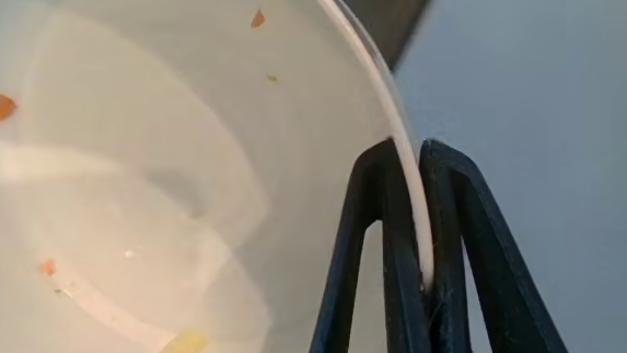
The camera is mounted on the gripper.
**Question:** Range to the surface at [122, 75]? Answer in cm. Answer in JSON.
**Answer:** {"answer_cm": 16.9}

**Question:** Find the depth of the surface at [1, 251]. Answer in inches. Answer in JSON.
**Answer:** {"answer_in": 6.8}

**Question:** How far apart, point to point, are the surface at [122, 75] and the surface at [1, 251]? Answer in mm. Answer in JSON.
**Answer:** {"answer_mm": 51}

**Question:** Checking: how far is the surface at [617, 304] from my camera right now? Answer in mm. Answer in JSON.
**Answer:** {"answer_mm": 246}

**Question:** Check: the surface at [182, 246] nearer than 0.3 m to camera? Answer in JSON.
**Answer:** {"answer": true}

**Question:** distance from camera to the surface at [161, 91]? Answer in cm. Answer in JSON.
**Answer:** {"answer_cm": 17.0}

